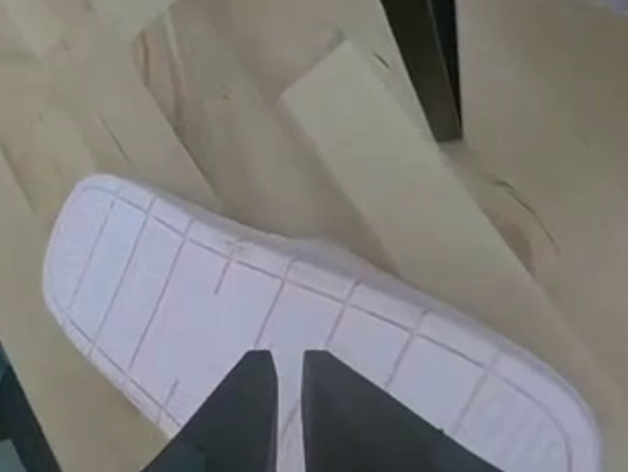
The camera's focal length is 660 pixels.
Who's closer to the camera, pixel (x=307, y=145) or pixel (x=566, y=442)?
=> Pixel (x=566, y=442)
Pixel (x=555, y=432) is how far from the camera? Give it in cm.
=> 20.2 centimeters
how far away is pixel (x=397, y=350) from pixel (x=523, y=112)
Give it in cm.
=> 12.5 centimeters
